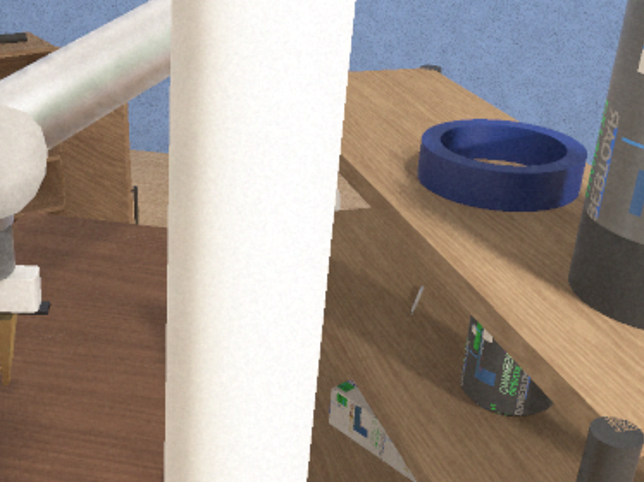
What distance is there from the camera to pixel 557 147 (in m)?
0.58

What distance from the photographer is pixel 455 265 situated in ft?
1.53

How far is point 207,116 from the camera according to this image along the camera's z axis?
34.9 centimetres

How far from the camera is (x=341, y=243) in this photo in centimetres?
79.4

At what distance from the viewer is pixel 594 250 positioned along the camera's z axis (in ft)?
1.41

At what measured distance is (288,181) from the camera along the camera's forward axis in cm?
35.9

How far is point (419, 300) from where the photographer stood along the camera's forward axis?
0.71 meters

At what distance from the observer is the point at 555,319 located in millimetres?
423
